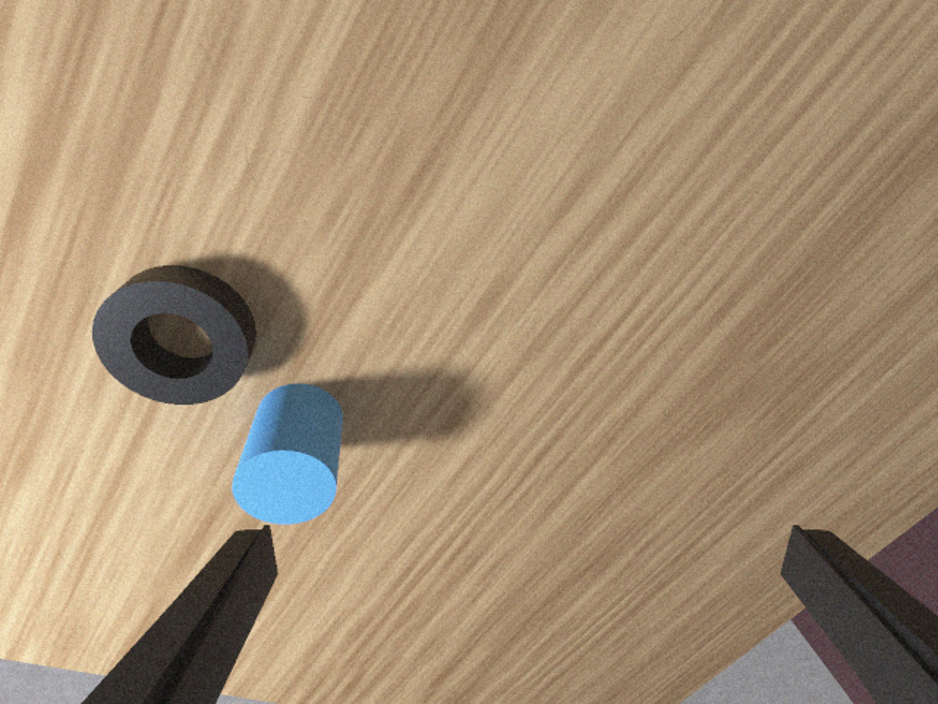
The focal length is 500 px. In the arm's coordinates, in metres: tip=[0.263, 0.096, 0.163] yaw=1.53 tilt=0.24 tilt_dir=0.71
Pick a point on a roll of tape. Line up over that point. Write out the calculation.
Roll of tape: pixel (156, 363)
Where the gripper would land: (435, 253)
Error right in the image: about -0.129 m
Error up in the image: about -0.038 m
Image right, in the arm's axes = (cos(yaw), sin(yaw)) = (cos(1.53), sin(1.53)) = (0.041, 0.999)
Image up, in the arm's axes = (-sin(yaw), cos(yaw)) = (-0.999, 0.041)
Move = error right * image right + error up * image up = -0.129 * (0.041, 0.999) + (-0.038) * (-0.999, 0.041) = (0.033, -0.130) m
Goal = tip + move = (0.263, 0.096) + (0.033, -0.130) = (0.296, -0.034) m
Length of the move = sqrt(0.033^2 + (-0.130)^2) = 0.134 m
Lined up already (within 0.02 m)? 0.134 >= 0.02, so no
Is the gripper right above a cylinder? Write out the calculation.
Cylinder: pixel (290, 456)
Where the gripper would land: (435, 253)
Error right in the image: about -0.070 m
Error up in the image: about -0.068 m
Image right, in the arm's axes = (cos(yaw), sin(yaw)) = (cos(1.53), sin(1.53)) = (0.041, 0.999)
Image up, in the arm's axes = (-sin(yaw), cos(yaw)) = (-0.999, 0.041)
Move = error right * image right + error up * image up = -0.070 * (0.041, 0.999) + (-0.068) * (-0.999, 0.041) = (0.065, -0.073) m
Goal = tip + move = (0.263, 0.096) + (0.065, -0.073) = (0.328, 0.023) m
Length of the move = sqrt(0.065^2 + (-0.073)^2) = 0.098 m
Lined up (within 0.02 m)? 0.098 >= 0.02, so no
